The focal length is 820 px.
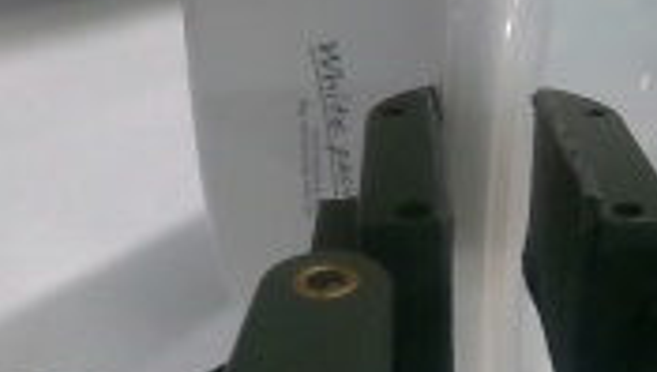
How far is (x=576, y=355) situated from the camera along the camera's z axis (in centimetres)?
8.3

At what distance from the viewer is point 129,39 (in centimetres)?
26.5

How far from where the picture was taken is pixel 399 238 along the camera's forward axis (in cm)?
8.2

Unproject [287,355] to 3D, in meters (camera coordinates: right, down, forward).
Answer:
(-0.003, 0.014, 0.067)

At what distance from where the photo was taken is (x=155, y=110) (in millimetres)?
257

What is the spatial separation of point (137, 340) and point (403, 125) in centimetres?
14.0

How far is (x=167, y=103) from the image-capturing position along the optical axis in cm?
26.1

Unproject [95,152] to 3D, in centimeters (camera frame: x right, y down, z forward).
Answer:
(-6.4, -1.0, 23.9)

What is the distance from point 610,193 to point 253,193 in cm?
9.8

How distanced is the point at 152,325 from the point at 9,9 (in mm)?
102

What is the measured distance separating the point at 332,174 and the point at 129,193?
0.10 metres

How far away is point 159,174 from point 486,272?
0.15 meters

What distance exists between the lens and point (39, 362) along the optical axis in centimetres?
20.4

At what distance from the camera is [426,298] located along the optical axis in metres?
0.08

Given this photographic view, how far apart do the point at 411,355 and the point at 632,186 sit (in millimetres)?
29

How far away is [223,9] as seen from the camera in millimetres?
160

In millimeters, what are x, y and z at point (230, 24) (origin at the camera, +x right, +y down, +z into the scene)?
(-18, -31, 160)

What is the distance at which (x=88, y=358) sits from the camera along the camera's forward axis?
210mm
